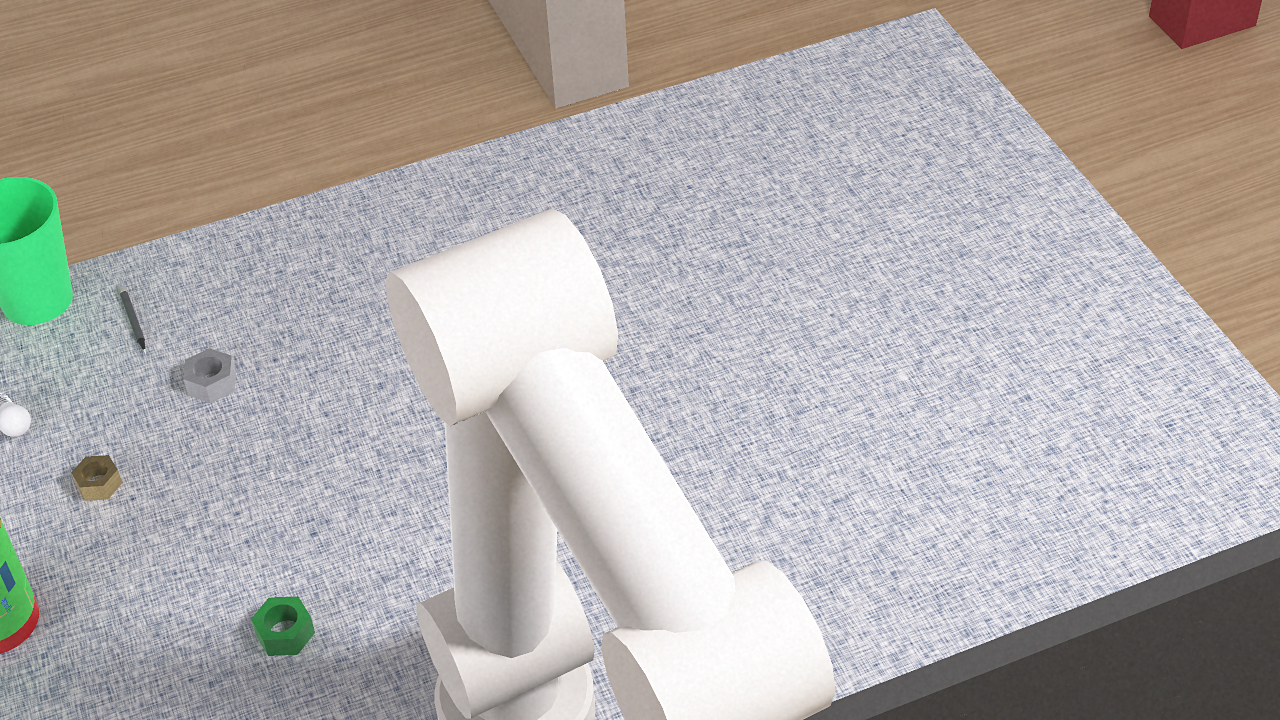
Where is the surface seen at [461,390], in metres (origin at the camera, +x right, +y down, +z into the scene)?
(-0.089, 0.015, 0.981)

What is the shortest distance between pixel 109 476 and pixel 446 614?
398 millimetres

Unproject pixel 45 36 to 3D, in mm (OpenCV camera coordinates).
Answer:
(-1069, -582, 3531)

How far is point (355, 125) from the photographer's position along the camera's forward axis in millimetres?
3325

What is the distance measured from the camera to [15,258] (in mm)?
1626

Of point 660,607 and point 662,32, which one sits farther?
point 662,32

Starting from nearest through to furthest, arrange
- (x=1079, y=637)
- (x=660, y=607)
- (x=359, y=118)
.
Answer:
1. (x=660, y=607)
2. (x=1079, y=637)
3. (x=359, y=118)

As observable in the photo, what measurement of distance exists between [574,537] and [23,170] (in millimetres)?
2512

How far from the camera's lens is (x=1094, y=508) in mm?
1513

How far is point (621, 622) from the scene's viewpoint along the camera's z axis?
1.014m

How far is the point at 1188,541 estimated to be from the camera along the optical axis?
1487 mm

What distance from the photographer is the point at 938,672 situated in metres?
1.234

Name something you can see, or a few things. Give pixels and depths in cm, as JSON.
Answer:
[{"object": "bulb", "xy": [13, 417], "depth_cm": 159.0}, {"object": "nut", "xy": [207, 367], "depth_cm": 164.1}]

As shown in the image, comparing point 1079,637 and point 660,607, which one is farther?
point 1079,637

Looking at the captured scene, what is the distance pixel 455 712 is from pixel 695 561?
0.420 m

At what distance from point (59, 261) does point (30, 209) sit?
2.29 inches

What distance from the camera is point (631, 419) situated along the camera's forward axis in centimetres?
101.4

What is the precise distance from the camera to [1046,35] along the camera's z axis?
342.0cm
